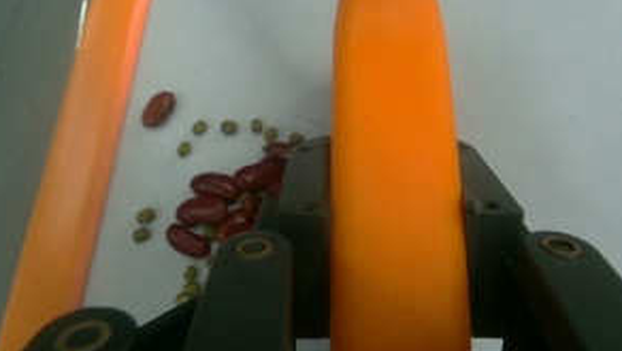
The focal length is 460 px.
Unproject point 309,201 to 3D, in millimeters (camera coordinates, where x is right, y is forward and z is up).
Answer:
(0, 81, -4)

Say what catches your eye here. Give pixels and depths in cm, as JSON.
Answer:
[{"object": "orange brush handle", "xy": [397, 213], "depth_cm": 7.9}]

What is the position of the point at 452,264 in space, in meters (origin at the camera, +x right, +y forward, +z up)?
(0.023, 0.075, -0.015)

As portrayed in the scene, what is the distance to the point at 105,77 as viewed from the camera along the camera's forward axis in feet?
0.482

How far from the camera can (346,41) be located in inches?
3.56

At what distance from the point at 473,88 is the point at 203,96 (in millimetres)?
91

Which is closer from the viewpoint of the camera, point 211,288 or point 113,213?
point 211,288

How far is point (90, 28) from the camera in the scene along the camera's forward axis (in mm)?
149

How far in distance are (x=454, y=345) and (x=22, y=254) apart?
0.122 m

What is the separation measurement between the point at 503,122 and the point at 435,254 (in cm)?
9.4

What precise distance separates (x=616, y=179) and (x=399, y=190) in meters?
0.110

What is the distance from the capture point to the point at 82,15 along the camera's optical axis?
0.158 metres

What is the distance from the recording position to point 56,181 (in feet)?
0.457

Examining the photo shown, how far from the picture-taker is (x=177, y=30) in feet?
0.519

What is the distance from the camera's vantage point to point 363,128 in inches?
3.32

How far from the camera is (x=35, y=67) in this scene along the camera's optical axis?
156mm
